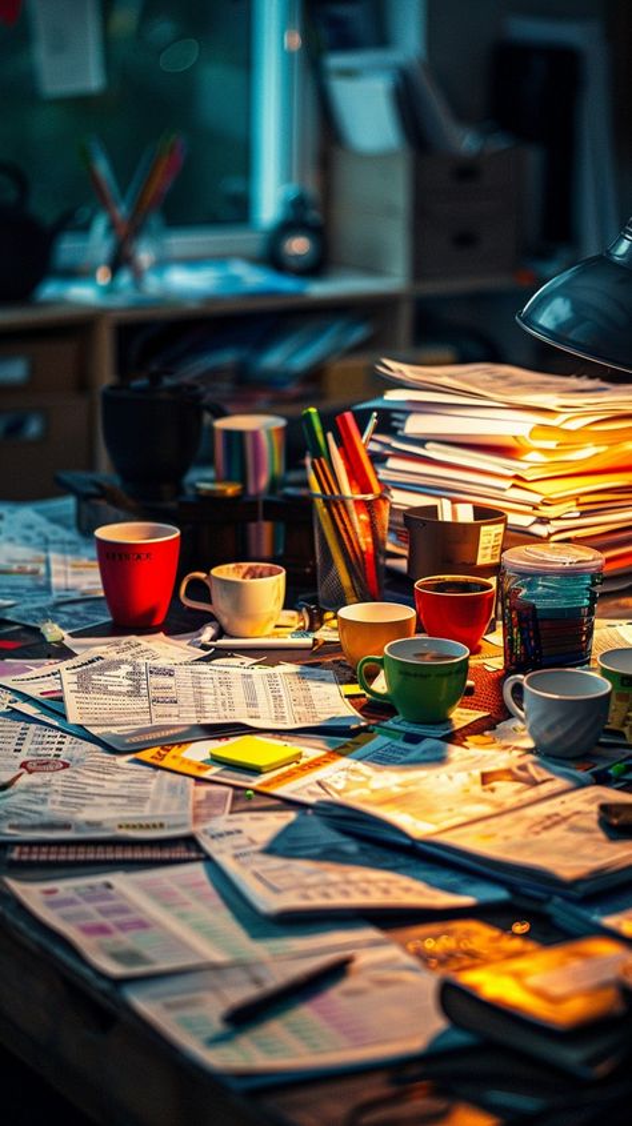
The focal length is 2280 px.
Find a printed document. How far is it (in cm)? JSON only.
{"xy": [303, 1021], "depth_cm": 160.6}
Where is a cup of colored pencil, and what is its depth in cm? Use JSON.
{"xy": [346, 513], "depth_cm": 230.1}
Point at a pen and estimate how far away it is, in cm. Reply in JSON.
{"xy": [283, 989], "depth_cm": 162.6}
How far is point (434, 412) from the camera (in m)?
2.494
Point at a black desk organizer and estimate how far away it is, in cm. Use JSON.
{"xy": [204, 523], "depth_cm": 243.3}
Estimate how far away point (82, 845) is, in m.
1.828
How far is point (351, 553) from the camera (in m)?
2.307
